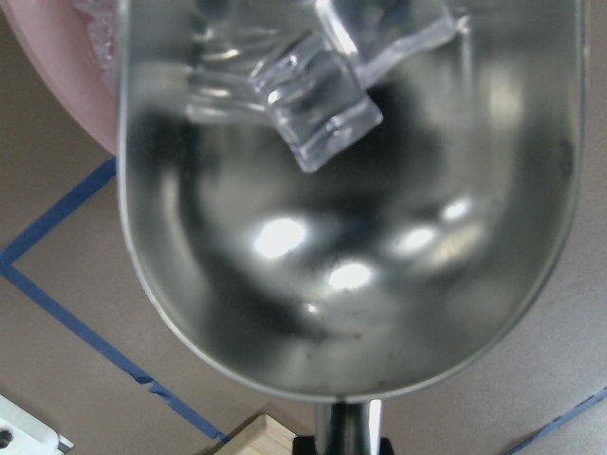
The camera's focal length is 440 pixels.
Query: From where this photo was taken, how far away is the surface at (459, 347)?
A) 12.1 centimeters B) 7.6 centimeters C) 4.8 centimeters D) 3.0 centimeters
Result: A
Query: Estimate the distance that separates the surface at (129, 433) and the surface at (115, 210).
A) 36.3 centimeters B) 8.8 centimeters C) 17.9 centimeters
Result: C
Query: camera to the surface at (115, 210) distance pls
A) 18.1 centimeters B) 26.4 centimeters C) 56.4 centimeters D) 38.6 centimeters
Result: B
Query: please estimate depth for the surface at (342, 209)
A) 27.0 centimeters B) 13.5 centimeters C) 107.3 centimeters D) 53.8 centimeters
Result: B
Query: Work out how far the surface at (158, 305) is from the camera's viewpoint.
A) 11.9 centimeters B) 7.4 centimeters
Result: A
